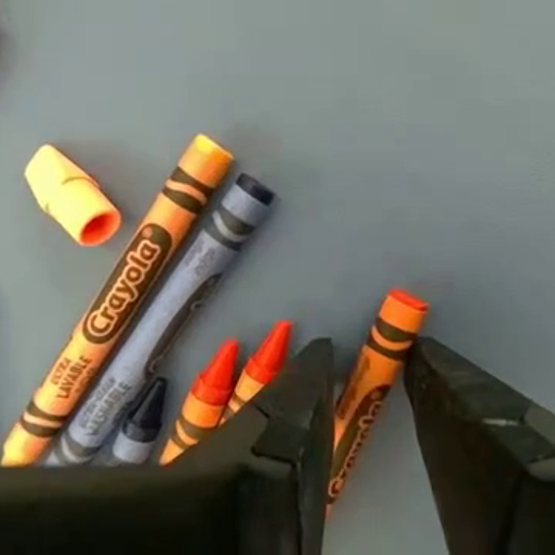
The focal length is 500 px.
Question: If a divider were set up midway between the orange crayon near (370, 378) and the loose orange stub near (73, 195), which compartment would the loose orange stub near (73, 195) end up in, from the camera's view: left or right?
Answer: Left

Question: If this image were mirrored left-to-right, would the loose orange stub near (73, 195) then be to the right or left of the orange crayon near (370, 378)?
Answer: Right

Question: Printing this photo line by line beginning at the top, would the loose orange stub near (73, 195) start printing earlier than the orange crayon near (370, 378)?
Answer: Yes

